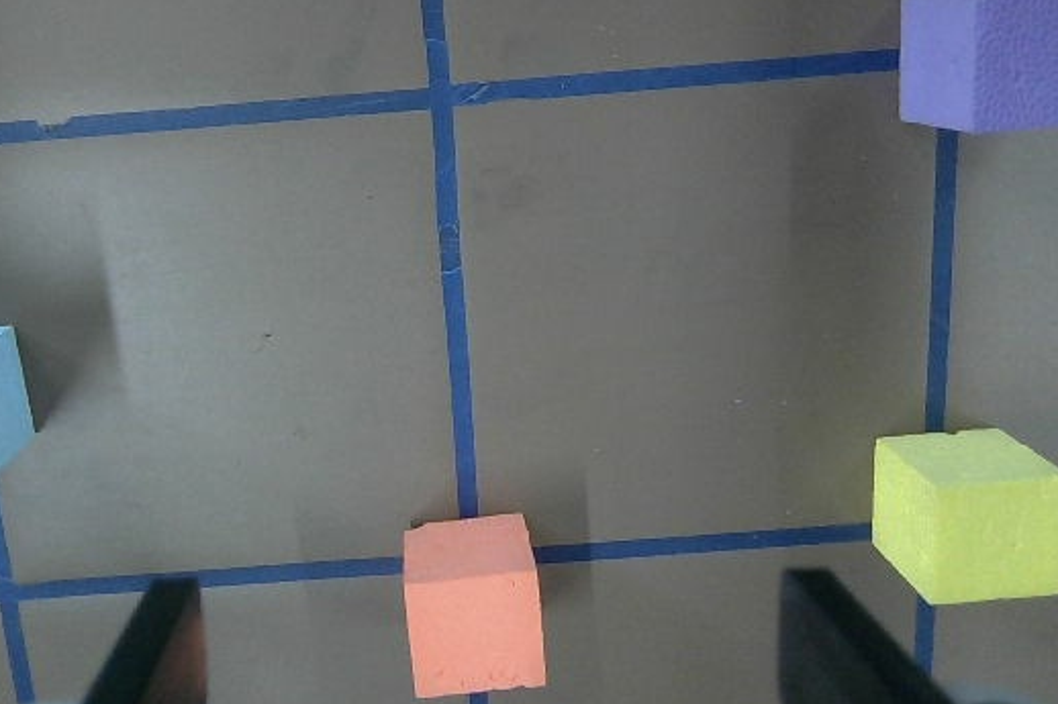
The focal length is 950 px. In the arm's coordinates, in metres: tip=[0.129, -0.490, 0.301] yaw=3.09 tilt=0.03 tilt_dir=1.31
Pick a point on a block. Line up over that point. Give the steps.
Block: pixel (472, 570)
Spot straight below the gripper: (445, 282)
Gap right in the image ≈ 0.009 m
Gap up in the image ≈ -0.127 m
Image right, in the arm's axes = (cos(yaw), sin(yaw)) = (cos(3.09), sin(3.09)) = (-0.999, 0.052)
Image up, in the arm's axes = (-sin(yaw), cos(yaw)) = (-0.052, -0.999)
Move = gap right × image right + gap up × image up = 0.009 × (-0.999, 0.052) + (-0.127) × (-0.052, -0.999) = (-0.002, 0.127) m
New position = tip + move = (0.129, -0.490) + (-0.002, 0.127) = (0.127, -0.363) m
Distance to move = √((-0.002)² + 0.127²) = 0.127 m
Lined up already (within 0.02 m)? 0.127 ≥ 0.02, so no
